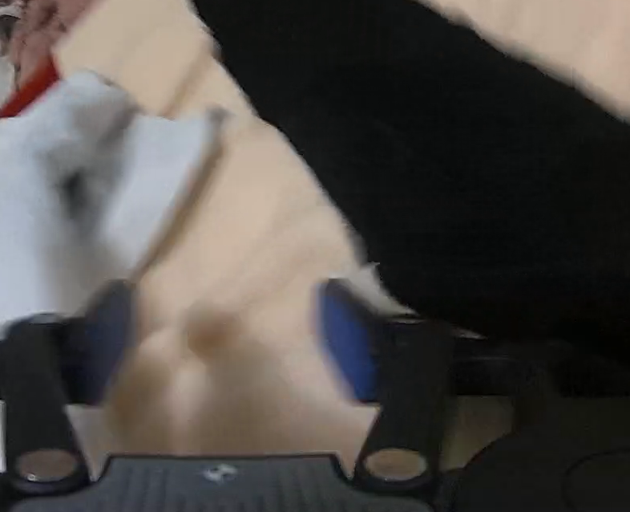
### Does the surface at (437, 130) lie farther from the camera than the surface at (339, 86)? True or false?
false

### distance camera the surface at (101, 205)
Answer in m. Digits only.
0.256

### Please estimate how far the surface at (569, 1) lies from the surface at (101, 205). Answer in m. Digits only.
0.208

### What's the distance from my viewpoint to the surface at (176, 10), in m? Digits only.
0.337

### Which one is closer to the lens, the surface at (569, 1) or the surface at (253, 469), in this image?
surface at (253, 469)

